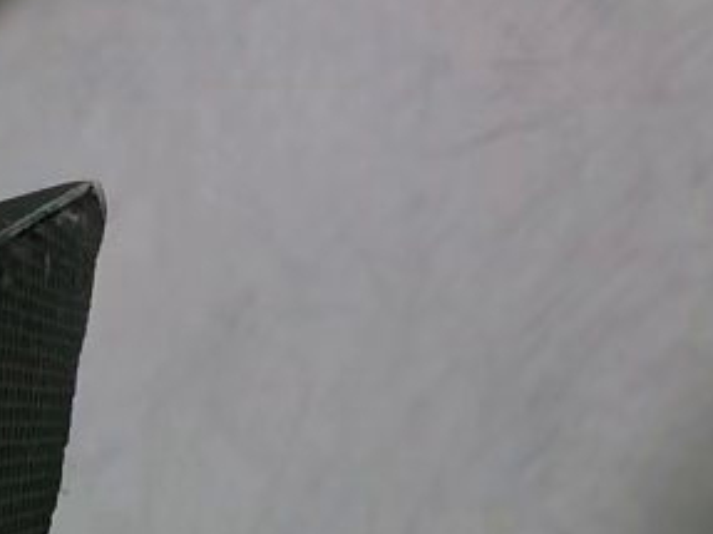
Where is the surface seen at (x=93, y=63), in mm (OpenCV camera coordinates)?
(-70, -54, 257)

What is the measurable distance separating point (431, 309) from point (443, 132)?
0.099ft

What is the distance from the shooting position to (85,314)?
0.098 m

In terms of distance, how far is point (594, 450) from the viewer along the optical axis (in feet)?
0.388

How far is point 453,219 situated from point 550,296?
2.2 cm

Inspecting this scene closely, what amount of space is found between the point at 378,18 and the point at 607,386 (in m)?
0.090

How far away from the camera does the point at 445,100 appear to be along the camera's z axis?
0.520 ft

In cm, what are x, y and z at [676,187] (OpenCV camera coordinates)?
(4.1, -1.0, 12.4)

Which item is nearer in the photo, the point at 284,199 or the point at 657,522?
the point at 657,522

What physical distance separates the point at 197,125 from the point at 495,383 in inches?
4.00

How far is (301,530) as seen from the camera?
143 mm

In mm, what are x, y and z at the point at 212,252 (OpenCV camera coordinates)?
(-27, -3, 184)

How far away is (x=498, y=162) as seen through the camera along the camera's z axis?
146mm

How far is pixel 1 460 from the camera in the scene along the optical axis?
7.5 centimetres

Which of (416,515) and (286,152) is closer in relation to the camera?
(416,515)

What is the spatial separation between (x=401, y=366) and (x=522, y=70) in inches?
1.93

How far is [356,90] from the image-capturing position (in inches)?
6.90

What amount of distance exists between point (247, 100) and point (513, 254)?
0.081m

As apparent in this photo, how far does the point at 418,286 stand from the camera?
5.78 inches

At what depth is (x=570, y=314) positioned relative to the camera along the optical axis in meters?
0.128
